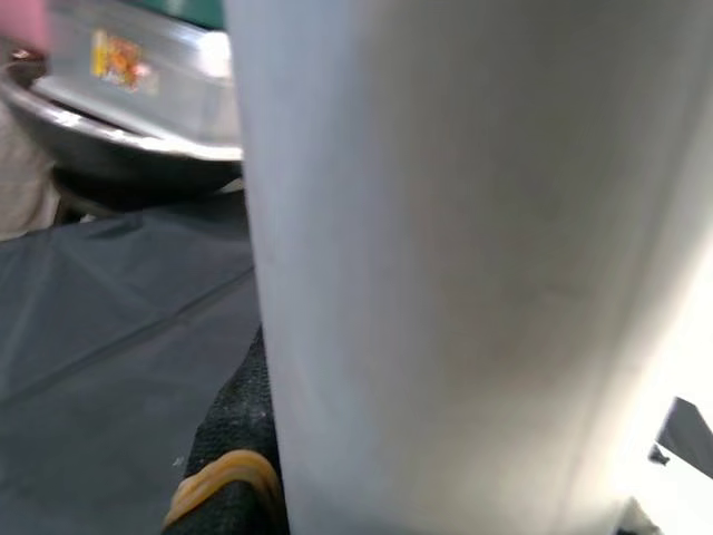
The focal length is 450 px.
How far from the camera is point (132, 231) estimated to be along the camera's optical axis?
51.9 cm

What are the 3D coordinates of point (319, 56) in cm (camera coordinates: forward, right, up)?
(4.3, -0.4, 2.0)

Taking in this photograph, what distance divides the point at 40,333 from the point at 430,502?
14.92 inches

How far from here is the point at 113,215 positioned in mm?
535

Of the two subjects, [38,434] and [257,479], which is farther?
[38,434]

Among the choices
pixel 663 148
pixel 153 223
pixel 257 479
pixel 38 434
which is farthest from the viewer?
pixel 153 223

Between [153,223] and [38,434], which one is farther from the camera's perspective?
[153,223]

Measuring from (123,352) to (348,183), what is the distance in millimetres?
369

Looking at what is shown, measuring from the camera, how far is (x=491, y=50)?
0.04m

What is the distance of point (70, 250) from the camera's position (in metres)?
0.45

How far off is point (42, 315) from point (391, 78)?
0.41 m

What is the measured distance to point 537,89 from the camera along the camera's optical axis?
3.8 centimetres

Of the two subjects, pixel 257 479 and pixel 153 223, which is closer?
pixel 257 479

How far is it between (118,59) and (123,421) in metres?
0.51

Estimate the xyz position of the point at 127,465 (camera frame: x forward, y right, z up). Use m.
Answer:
(0.279, -0.142, -0.124)

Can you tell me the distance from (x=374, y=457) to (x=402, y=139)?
40 millimetres

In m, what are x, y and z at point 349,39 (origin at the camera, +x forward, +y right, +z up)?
(0.041, -0.001, 0.020)

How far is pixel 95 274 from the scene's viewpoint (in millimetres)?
428

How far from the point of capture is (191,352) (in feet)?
1.26

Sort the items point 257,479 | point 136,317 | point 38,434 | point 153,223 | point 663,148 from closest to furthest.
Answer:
1. point 663,148
2. point 257,479
3. point 38,434
4. point 136,317
5. point 153,223

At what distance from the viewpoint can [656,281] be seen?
1.84 inches

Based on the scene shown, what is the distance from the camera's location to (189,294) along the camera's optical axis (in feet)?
1.49
